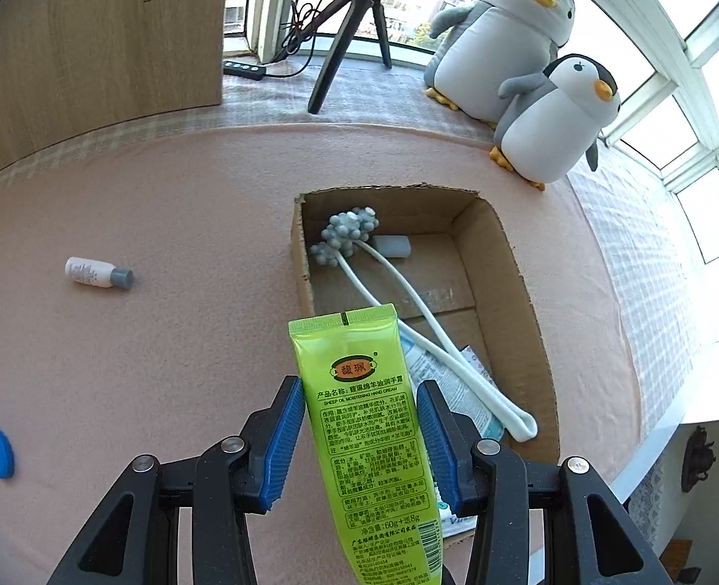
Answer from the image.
<question>Work out which of point 416,151 and point 357,518 is closer to the camera.
[A] point 416,151
[B] point 357,518</question>
<answer>[B] point 357,518</answer>
<question>How far is point 438,131 from point 357,518?
[A] 62 centimetres
[B] 28 centimetres
[C] 19 centimetres
[D] 42 centimetres</question>
<answer>[D] 42 centimetres</answer>
<question>depth from camera for point 506,413
[A] 12 centimetres
[B] 40 centimetres
[C] 22 centimetres</question>
<answer>[C] 22 centimetres</answer>
<question>Quick one: depth of point 438,131?
[A] 112 centimetres
[B] 21 centimetres
[C] 37 centimetres
[D] 64 centimetres</question>
<answer>[C] 37 centimetres</answer>
<question>How far does the camera sit from point 277,360?
[A] 12 centimetres
[B] 23 centimetres</question>
<answer>[B] 23 centimetres</answer>
<question>What distance is there between point 269,513 and point 506,413?
[A] 20 centimetres
[B] 12 centimetres</question>
<answer>[A] 20 centimetres</answer>
<question>How long would a straight line from point 375,207 to point 416,151 be?
[A] 15 centimetres
[B] 29 centimetres
[C] 4 centimetres
[D] 8 centimetres</question>
<answer>[A] 15 centimetres</answer>
